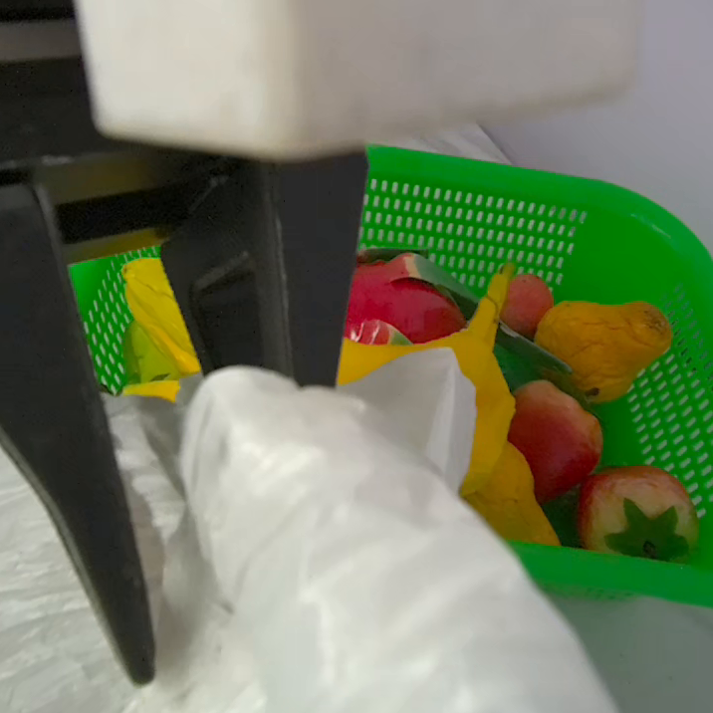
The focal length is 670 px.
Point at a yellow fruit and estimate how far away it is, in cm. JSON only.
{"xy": [610, 342], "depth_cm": 40.6}
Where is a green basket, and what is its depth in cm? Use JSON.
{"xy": [697, 420], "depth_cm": 37.9}
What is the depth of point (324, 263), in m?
0.114
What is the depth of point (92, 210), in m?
0.131
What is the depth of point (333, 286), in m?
0.115
